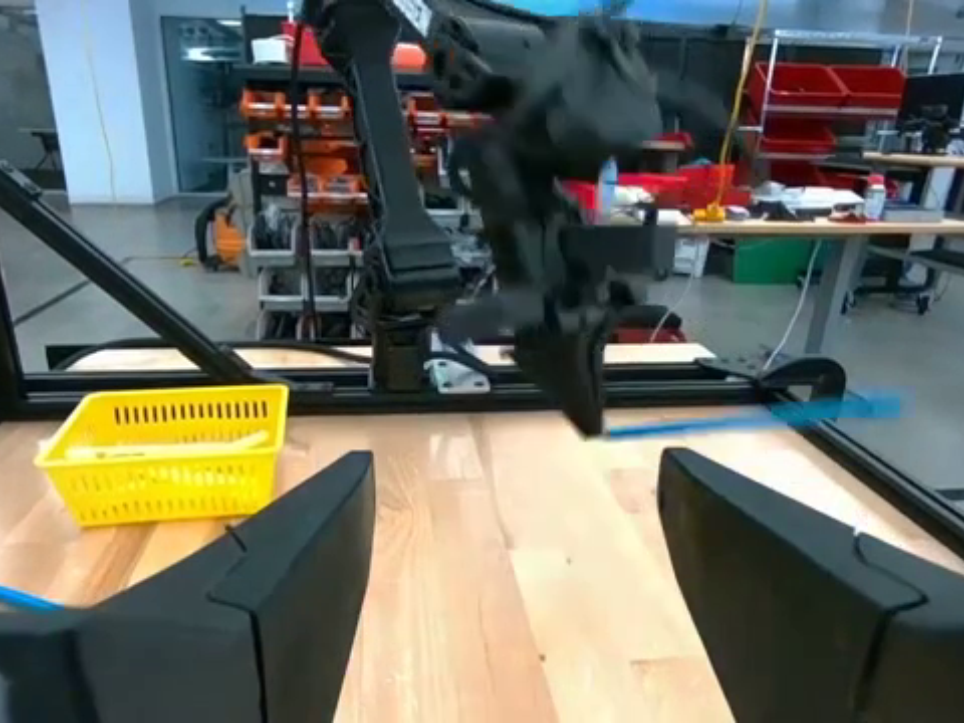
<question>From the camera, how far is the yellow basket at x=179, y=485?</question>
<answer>43.3 centimeters</answer>
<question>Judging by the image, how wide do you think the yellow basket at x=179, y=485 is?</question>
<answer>15.0 centimeters</answer>
